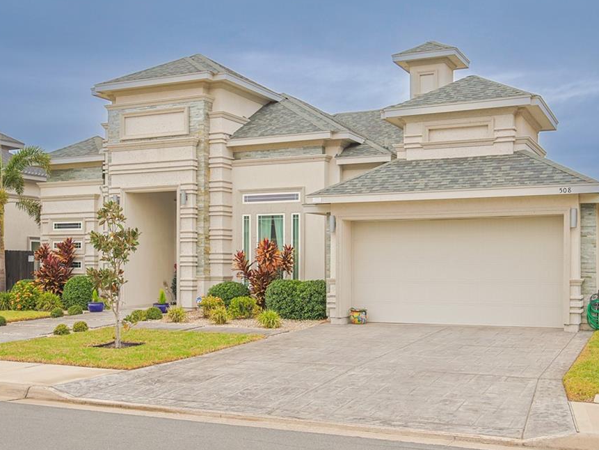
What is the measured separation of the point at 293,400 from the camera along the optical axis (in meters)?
10.3

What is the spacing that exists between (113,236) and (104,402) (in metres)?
5.80

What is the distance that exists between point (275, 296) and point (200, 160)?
5.49m

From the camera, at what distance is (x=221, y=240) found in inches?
910

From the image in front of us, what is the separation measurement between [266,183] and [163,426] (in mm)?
14620

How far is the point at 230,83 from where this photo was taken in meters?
23.4

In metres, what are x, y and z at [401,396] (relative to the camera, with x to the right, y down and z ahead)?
(1.46, 2.46, 10.43)

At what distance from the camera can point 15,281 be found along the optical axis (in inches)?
1138

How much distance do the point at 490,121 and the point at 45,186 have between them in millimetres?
17307

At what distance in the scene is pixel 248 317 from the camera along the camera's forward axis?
20.6m

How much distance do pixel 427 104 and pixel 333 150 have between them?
398cm

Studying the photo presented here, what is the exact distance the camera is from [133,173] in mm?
23999

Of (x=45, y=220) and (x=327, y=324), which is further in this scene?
(x=45, y=220)

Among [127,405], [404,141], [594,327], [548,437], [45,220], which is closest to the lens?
[548,437]

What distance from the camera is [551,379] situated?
37.5 feet

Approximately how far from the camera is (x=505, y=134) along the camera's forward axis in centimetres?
1919

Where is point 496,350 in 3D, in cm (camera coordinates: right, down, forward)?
(394, 250, 1455)

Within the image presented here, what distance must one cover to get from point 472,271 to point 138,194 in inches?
467

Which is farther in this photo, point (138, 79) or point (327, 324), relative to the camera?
point (138, 79)

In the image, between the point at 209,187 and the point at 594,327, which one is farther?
the point at 209,187

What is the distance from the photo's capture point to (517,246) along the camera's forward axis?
18.1 meters

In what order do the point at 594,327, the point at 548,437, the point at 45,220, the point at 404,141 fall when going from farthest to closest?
the point at 45,220 > the point at 404,141 > the point at 594,327 > the point at 548,437

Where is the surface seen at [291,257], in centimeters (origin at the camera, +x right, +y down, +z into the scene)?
(-25, 97, 2182)
